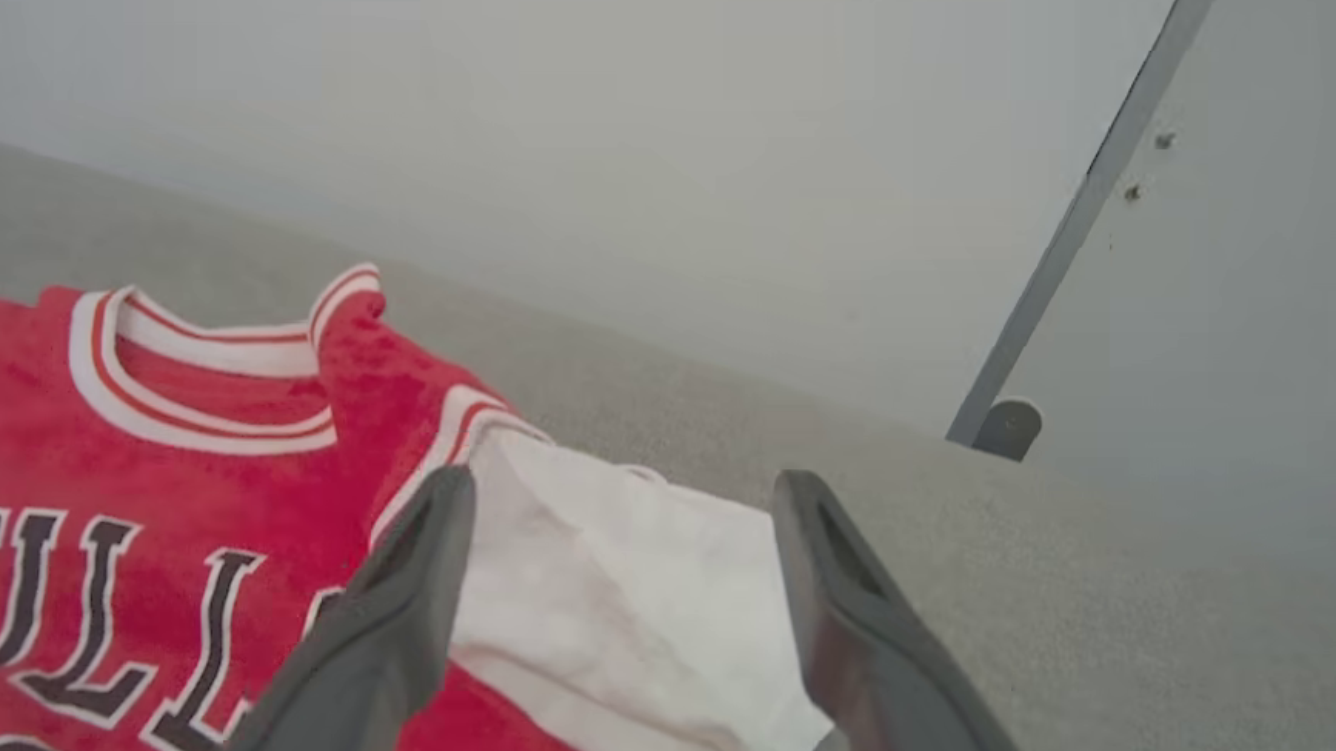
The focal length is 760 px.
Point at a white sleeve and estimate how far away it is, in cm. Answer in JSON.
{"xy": [621, 625], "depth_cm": 18.6}
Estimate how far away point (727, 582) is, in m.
0.20
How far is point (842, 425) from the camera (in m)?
0.36
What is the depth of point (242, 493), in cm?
23.5
